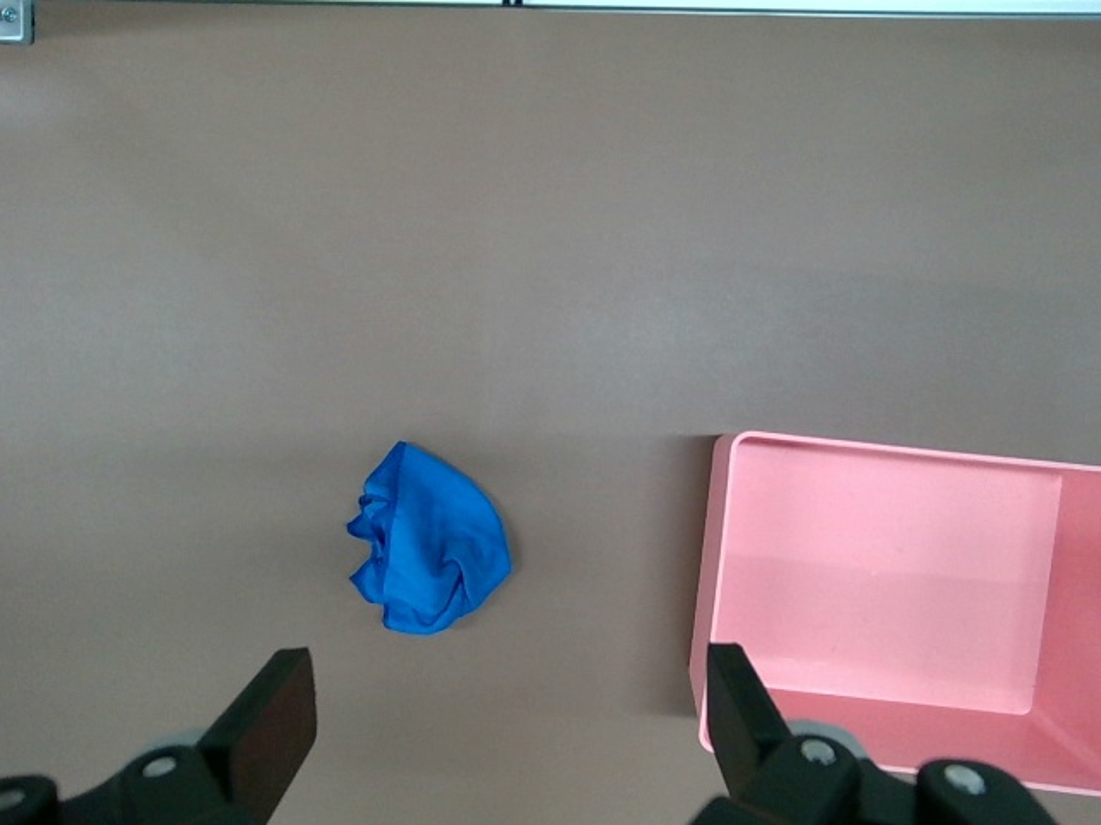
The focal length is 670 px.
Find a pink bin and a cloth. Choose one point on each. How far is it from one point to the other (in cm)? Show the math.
Pink bin: at (907, 593), depth ≈ 57.7 cm
Cloth: at (437, 559), depth ≈ 55.9 cm
Offset across the image ≈ 40.8 cm
Depth offset = 57.7 - 55.9 = 1.8 cm
Straight-line distance = √(offset across the image² + depth offset²) = √(40.8² + 1.8²) = 40.8 cm
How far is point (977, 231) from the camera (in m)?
0.56
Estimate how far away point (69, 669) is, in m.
0.61
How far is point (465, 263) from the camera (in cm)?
58.1
